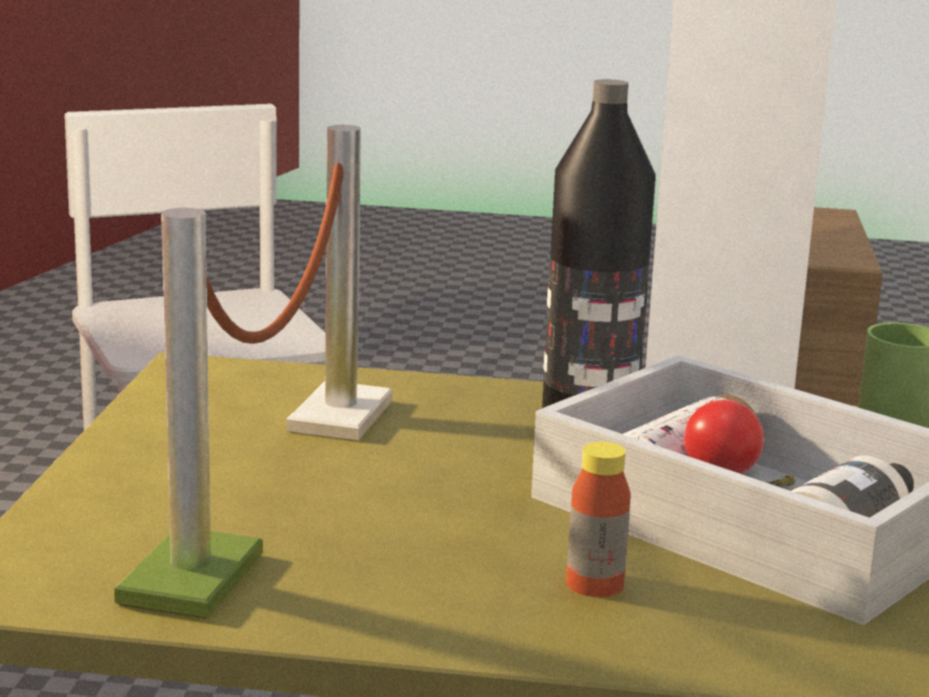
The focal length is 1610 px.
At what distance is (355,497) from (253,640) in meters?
0.241

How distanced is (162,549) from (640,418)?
1.442 ft

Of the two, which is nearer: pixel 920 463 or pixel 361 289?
pixel 920 463

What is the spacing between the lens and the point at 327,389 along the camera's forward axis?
4.734 ft

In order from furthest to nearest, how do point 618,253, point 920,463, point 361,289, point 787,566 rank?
point 361,289 → point 618,253 → point 920,463 → point 787,566

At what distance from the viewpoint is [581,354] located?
1.409 meters

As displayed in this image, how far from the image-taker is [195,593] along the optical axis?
3.616ft

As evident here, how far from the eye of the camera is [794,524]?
114.4cm

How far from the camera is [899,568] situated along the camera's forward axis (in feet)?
3.768

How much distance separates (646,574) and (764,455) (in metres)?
0.241

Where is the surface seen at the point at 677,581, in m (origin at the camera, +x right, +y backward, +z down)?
(0.156, -1.177, 0.170)

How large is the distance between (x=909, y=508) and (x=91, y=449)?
675 mm

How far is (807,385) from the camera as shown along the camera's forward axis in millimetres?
3152

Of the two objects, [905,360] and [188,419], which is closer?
[188,419]

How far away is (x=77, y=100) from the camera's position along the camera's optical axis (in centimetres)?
506.9

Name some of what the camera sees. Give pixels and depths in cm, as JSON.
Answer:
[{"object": "bottle", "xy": [599, 523], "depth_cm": 113.1}]

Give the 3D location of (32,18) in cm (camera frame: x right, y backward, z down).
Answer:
(-128.7, -479.2, -98.2)

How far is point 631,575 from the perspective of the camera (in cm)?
118.3
